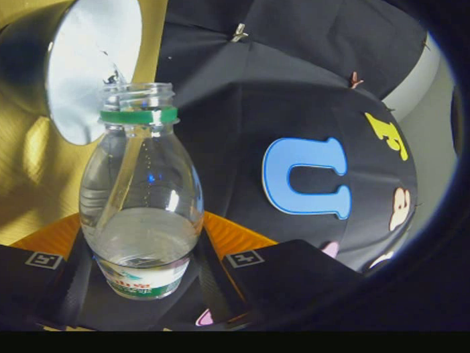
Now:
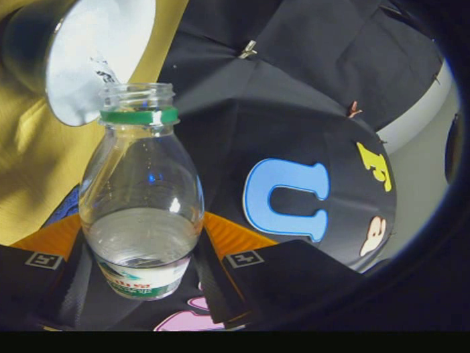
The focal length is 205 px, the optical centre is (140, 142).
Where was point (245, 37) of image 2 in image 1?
[233, 21]
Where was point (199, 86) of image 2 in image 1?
[198, 73]
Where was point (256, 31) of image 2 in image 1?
[242, 14]
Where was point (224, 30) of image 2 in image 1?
[211, 16]
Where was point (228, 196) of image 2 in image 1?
[248, 180]
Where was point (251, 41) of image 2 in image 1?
[240, 24]
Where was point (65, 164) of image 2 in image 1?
[76, 176]
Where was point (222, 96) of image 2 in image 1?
[223, 81]
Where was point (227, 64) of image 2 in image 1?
[221, 48]
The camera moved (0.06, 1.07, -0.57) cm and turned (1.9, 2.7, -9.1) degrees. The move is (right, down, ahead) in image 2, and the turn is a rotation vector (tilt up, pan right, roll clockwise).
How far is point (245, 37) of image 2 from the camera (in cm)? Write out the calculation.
In image 1: (233, 21)
Lens distortion: too large to triangulate
Depth: about 54.8 cm
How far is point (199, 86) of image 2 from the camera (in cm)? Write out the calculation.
In image 1: (198, 73)
Lens distortion: too large to triangulate
Depth: about 58.6 cm
